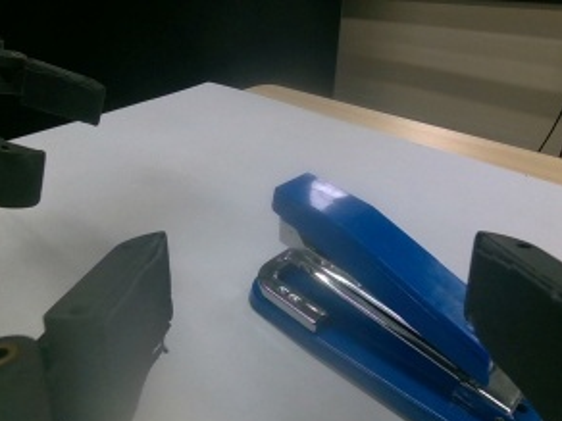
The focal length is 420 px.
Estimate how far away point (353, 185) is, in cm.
30.9
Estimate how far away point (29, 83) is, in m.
0.210
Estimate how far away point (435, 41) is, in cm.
131.1
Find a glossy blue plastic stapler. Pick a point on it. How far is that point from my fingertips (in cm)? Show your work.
Where the fingertips would meet: at (313, 262), depth ≈ 11.2 cm
Glossy blue plastic stapler: at (357, 293), depth ≈ 18.0 cm
Forward = object depth - fingertip depth = 18.0 - 11.2 = 6.8 cm
Right of the fingertips ≈ 2.4 cm
Down from the fingertips ≈ 1.8 cm
Total distance = √(forward² + right² + down²) = √(6.8² + 2.4² + 1.8²) = 7.4 cm
